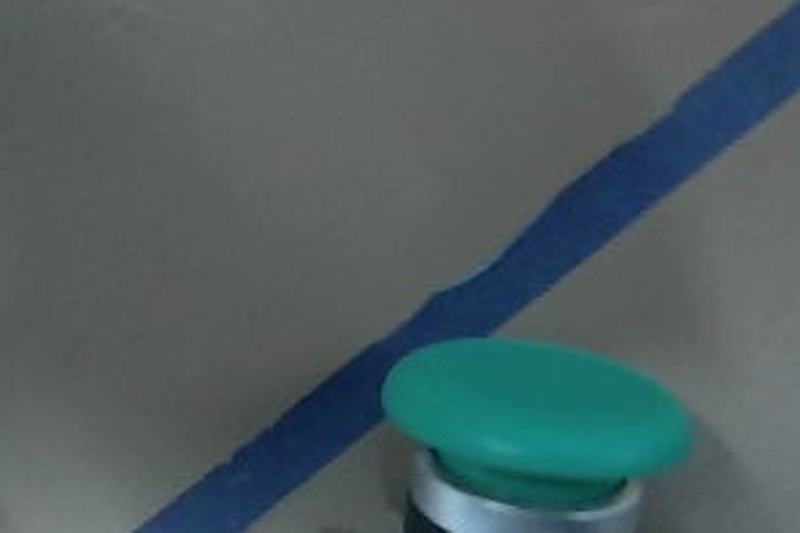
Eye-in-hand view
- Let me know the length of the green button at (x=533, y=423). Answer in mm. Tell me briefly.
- Roughly 38 mm.
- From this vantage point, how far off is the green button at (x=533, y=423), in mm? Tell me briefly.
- It's 154 mm away.
